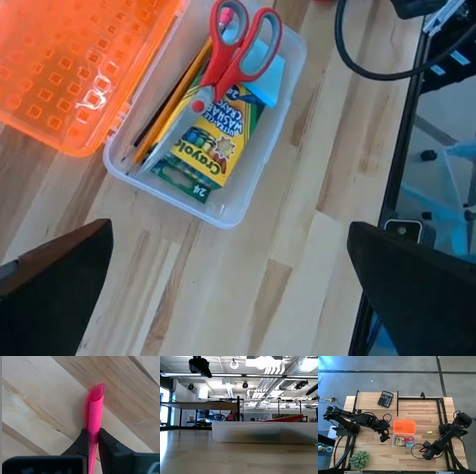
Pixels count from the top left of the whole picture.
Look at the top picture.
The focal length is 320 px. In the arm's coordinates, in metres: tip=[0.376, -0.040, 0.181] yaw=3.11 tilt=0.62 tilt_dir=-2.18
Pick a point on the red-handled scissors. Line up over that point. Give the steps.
Red-handled scissors: at (235, 51)
Spot straight below the gripper: (142, 233)
Offset right in the picture ≈ 0.071 m
Offset up in the picture ≈ 0.164 m
Picture right, in the arm's axes = (cos(yaw), sin(yaw)) = (cos(3.11), sin(3.11)) = (-1.000, 0.032)
Picture up, in the arm's axes = (-sin(yaw), cos(yaw)) = (-0.032, -1.000)
Move = offset right * picture right + offset up * picture up = 0.071 * (-1.000, 0.032) + 0.164 * (-0.032, -1.000) = (-0.076, -0.162) m
Target = tip + move = (0.376, -0.040) + (-0.076, -0.162) = (0.300, -0.202) m
Length of the move = sqrt((-0.076)^2 + (-0.162)^2) = 0.179 m
Already lined up (within 0.02 m)? 0.179 >= 0.02, so no
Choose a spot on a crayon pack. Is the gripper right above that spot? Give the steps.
Crayon pack: at (208, 148)
Spot straight below the gripper: (142, 233)
Offset right in the picture ≈ 0.051 m
Offset up in the picture ≈ 0.076 m
Picture right, in the arm's axes = (cos(yaw), sin(yaw)) = (cos(3.11), sin(3.11)) = (-1.000, 0.032)
Picture up, in the arm's axes = (-sin(yaw), cos(yaw)) = (-0.032, -1.000)
Move = offset right * picture right + offset up * picture up = 0.051 * (-1.000, 0.032) + 0.076 * (-0.032, -1.000) = (-0.053, -0.074) m
Target = tip + move = (0.376, -0.040) + (-0.053, -0.074) = (0.323, -0.114) m
Length of the move = sqrt((-0.053)^2 + (-0.074)^2) = 0.091 m
Lined up (within 0.02 m)? 0.091 >= 0.02, so no
